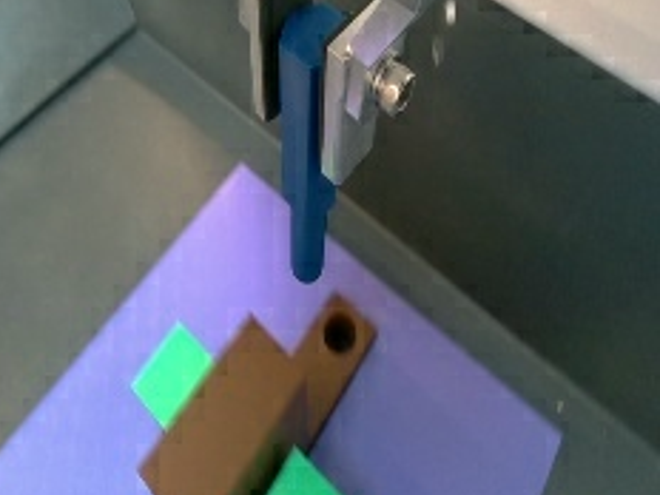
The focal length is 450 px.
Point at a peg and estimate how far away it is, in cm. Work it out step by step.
Location: (302, 152)
Edges: (299, 279), (312, 7)
Apparent size = sqrt((312 - 299)^2 + (279 - 7)^2) = 272 px
Actual size ≈ 9.7 cm
Distance = focal length * actual size / apparent size = 450 * 9.7 / 272 = 16.0 cm
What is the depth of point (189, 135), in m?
0.412
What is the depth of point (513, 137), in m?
0.260
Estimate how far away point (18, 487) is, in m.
0.232
